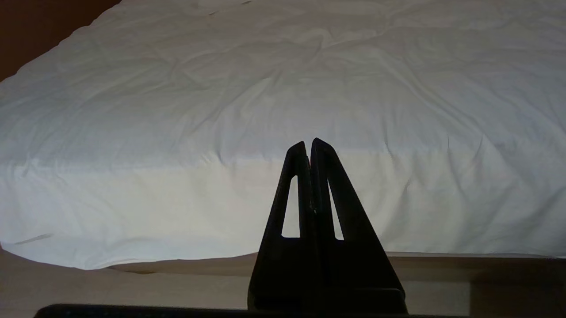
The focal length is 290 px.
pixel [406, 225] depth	436 millimetres.
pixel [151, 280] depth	868 millimetres.
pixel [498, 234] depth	428 millimetres.
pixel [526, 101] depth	357 millimetres.
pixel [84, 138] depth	476 millimetres.
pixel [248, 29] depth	682 millimetres.
